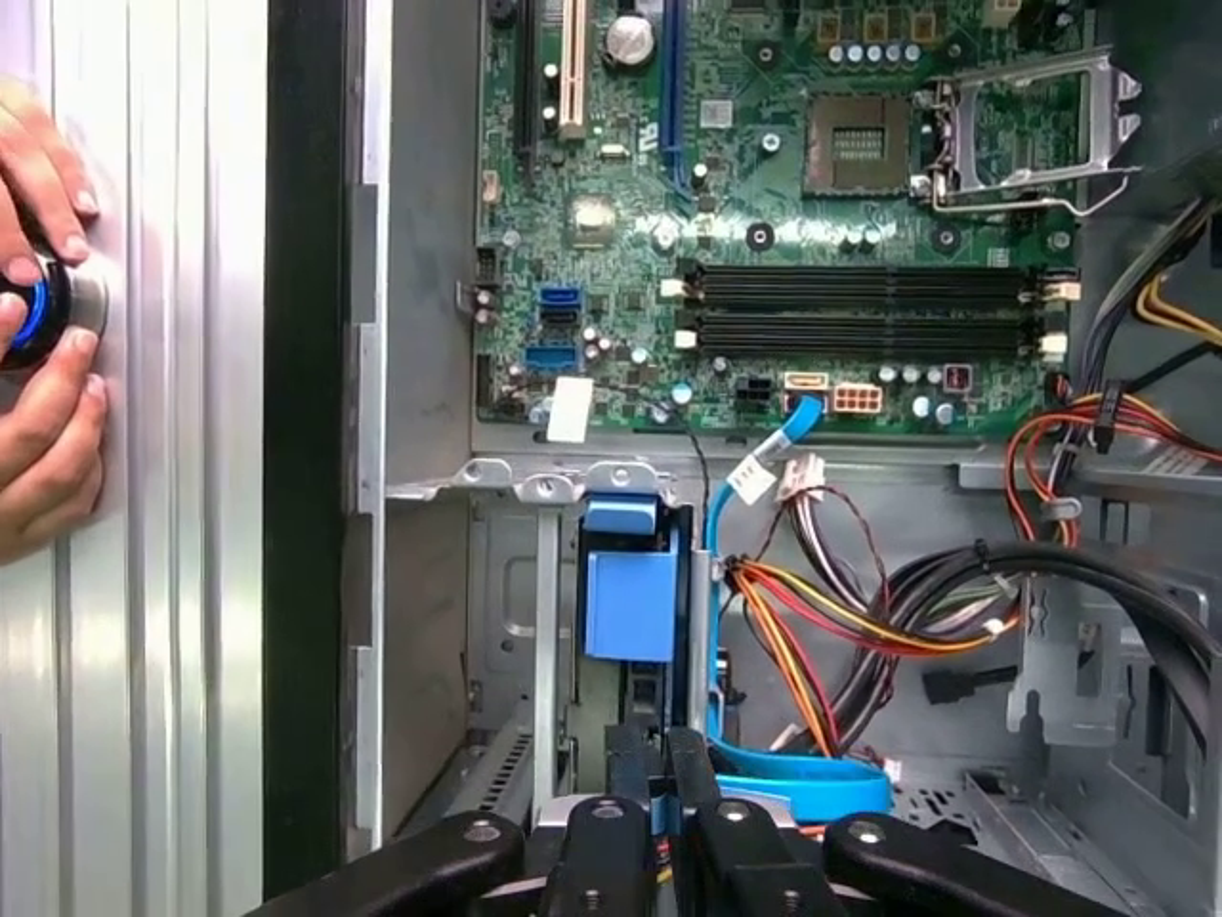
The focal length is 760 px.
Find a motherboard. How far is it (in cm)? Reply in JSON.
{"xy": [718, 239], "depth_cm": 31.4}
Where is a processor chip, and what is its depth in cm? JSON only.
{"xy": [854, 134], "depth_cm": 30.6}
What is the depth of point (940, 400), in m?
0.307
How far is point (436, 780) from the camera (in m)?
0.285
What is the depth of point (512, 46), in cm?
31.8
